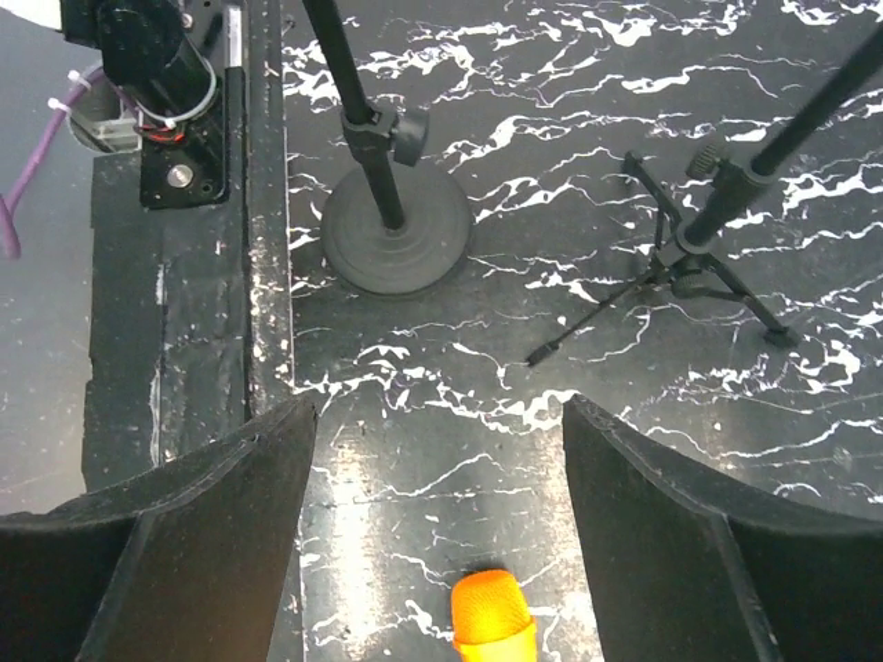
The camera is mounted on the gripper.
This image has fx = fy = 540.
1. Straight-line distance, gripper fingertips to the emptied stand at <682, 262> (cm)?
22.2
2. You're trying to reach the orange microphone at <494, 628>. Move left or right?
right
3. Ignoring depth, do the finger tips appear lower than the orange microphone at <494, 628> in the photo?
no
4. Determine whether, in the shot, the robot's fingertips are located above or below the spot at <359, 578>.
above
